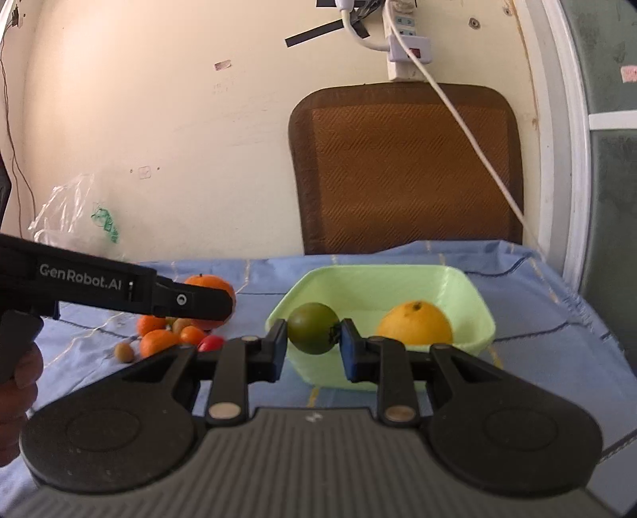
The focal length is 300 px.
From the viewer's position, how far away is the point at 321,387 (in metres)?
0.218

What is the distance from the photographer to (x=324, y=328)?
0.438 feet

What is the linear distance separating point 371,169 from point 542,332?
0.327m

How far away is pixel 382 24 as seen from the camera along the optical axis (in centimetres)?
37.1

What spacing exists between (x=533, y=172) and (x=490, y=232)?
144mm

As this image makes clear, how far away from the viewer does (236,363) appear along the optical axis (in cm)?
8.0

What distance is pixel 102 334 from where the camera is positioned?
0.305 metres

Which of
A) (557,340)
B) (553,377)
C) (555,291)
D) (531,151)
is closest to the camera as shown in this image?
(553,377)

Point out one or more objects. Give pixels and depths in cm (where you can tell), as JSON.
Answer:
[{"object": "green tomato", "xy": [312, 328], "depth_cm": 13.3}, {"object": "yellow-orange citrus", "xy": [415, 324], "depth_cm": 19.8}, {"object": "plastic bag", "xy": [75, 215], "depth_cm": 50.1}, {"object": "basket", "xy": [401, 279], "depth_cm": 32.4}, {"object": "tangerine", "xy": [209, 285]}, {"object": "white cable", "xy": [473, 140]}]

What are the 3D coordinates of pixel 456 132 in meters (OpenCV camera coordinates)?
(0.220, -0.191, 0.390)

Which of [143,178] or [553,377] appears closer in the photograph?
[553,377]

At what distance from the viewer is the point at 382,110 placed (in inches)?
15.55

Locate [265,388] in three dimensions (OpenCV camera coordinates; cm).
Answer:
(-3.8, 10.6, 22.1)

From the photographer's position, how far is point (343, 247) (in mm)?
479

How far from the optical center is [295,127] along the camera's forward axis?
424mm

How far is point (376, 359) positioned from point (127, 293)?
0.308ft

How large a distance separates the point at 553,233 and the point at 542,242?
0.036 meters

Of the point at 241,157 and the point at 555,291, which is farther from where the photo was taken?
the point at 241,157
